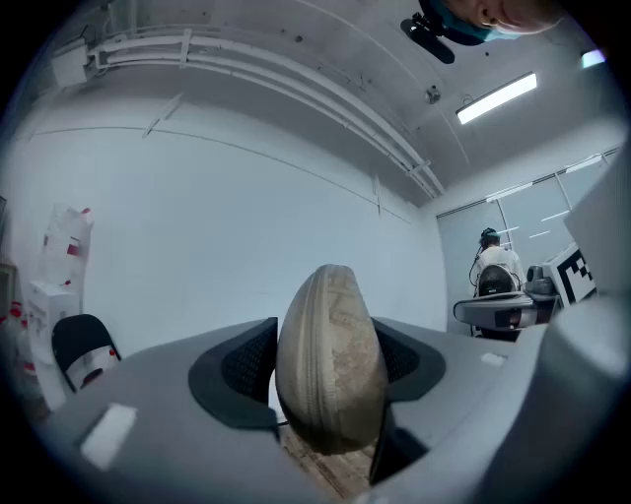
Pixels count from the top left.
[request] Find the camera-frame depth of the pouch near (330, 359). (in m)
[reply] Its depth is about 0.07 metres.
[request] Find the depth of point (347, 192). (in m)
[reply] Its depth is about 1.45 metres.
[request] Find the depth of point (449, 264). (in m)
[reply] Its depth is about 1.93 metres.
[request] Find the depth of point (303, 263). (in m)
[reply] Its depth is about 1.06 metres.
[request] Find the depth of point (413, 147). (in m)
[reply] Its depth is about 1.73 metres.
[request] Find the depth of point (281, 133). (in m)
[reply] Its depth is about 1.18 metres.
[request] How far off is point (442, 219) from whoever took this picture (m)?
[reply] Roughly 2.09 metres.
